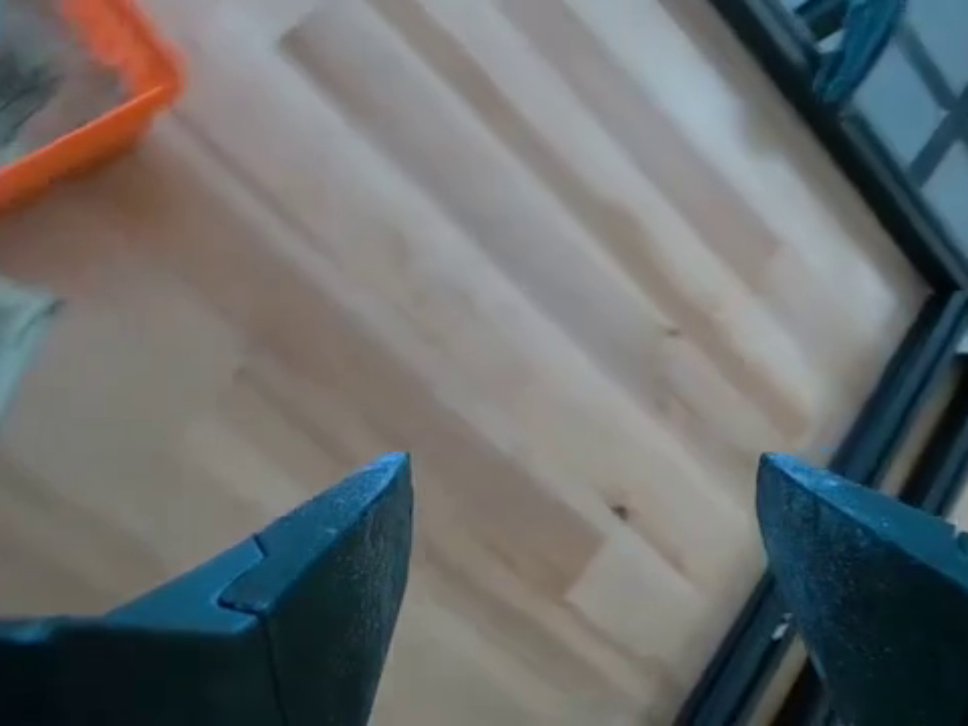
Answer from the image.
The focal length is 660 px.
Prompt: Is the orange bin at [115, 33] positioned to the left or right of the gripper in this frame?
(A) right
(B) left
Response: (B) left

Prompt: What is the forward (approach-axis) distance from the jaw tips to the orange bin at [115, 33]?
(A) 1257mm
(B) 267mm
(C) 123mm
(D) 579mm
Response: (C) 123mm

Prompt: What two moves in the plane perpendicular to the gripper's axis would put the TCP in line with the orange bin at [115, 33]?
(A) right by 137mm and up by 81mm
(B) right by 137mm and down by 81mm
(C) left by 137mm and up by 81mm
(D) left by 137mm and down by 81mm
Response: (C) left by 137mm and up by 81mm

